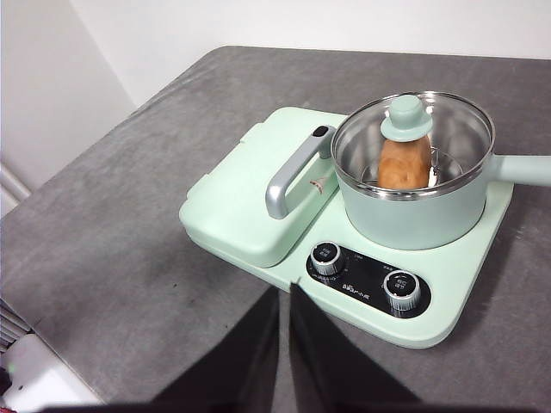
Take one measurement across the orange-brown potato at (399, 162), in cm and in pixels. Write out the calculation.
Real size ~ 5.0 cm
Endpoints: (380, 162), (430, 162)
Size in the image = 430 - 380 = 50 px
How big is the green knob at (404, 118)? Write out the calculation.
Real size ~ 4.2 cm
Endpoints: (389, 112), (430, 130)
Size in the image = sqrt((430 - 389)**2 + (130 - 112)**2) = 45 px
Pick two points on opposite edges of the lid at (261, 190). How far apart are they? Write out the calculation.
Real size ~ 25.4 cm
Endpoints: (215, 252), (321, 112)
Size in the image = sqrt((321 - 215)**2 + (252 - 112)**2) = 176 px
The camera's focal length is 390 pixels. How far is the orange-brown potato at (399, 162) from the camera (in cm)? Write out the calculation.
Distance from the camera = focal length * real size / size in the image = 390 * 5.0 / 50 = 39.0 cm
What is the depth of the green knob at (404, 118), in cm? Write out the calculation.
Distance from the camera = focal length * real size / size in the image = 390 * 4.2 / 45 = 36.4 cm
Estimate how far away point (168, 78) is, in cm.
139.3
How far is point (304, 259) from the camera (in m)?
0.441
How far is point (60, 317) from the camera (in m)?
0.565
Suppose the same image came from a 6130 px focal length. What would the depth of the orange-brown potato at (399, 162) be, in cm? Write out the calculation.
Distance from the camera = focal length * real size / size in the image = 6130 * 5.0 / 50 = 613.0 cm
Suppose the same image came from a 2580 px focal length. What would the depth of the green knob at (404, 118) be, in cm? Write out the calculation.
Distance from the camera = focal length * real size / size in the image = 2580 * 4.2 / 45 = 240.8 cm
